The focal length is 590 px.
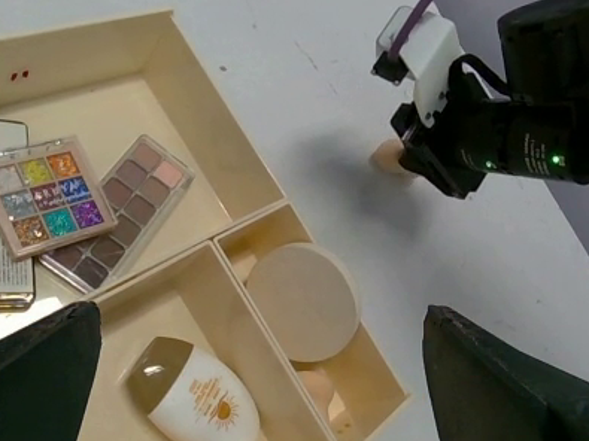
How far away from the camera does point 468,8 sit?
81.4 cm

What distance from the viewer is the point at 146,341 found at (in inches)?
15.47

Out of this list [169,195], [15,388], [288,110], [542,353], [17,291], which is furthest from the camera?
[542,353]

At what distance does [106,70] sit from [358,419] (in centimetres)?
32.2

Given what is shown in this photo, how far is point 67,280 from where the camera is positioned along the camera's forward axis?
37.5cm

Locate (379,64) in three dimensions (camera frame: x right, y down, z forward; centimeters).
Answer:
(6.2, -11.3, 43.5)

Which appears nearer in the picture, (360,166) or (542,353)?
(360,166)

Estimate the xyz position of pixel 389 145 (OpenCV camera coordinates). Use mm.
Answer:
(94, -74, 586)

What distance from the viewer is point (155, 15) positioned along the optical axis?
16.63 inches

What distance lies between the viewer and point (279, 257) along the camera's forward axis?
419mm

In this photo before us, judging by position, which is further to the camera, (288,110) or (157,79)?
(288,110)

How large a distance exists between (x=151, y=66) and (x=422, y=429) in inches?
14.86

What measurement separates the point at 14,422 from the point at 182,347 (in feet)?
0.95

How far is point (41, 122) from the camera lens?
41.7 cm

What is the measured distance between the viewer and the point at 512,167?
0.43 m

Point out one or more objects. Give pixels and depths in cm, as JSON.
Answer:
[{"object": "brownish palette", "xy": [120, 215], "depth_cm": 41.3}, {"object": "tray", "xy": [97, 58], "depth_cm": 42.6}]

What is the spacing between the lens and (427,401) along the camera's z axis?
51.1 cm

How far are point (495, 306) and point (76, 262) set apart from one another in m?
0.43
